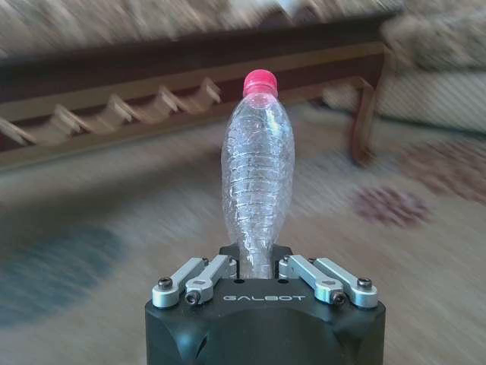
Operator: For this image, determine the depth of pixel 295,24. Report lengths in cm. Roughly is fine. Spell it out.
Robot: seventy centimetres
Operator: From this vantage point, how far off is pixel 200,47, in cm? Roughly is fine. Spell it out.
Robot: sixty-two centimetres
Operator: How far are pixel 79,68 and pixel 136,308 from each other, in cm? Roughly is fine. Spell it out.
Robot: forty-eight centimetres
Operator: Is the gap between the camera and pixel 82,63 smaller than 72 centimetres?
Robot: yes
